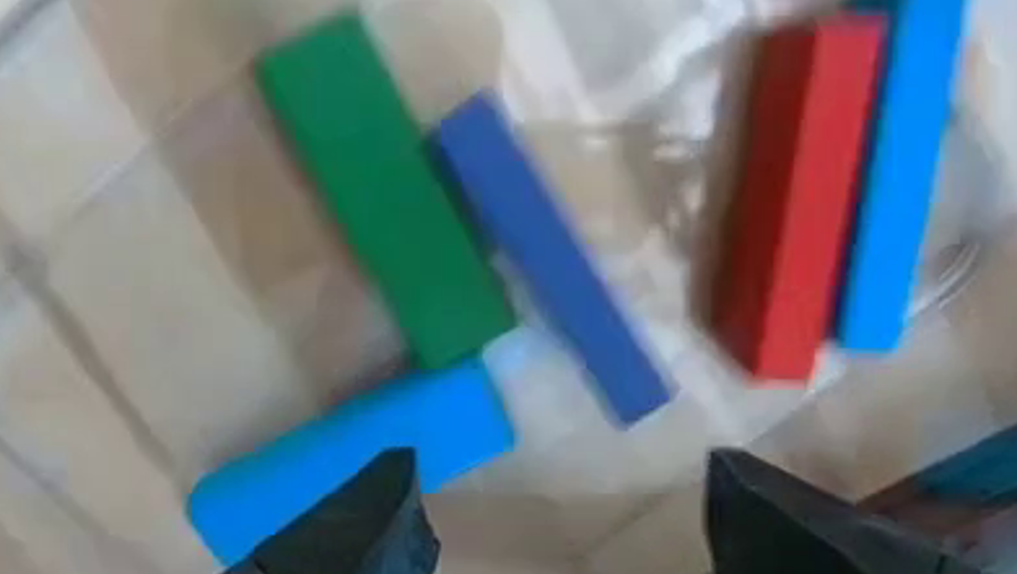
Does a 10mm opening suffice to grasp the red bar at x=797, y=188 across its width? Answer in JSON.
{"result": false}
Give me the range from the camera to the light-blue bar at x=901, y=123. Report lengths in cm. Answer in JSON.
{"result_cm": 16.4}
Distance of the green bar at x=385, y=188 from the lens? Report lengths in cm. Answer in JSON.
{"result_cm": 16.7}
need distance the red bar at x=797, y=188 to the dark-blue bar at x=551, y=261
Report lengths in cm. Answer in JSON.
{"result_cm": 5.1}
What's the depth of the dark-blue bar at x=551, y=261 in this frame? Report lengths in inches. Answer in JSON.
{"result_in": 6.6}
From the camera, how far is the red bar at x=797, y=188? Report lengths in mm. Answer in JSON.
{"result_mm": 167}
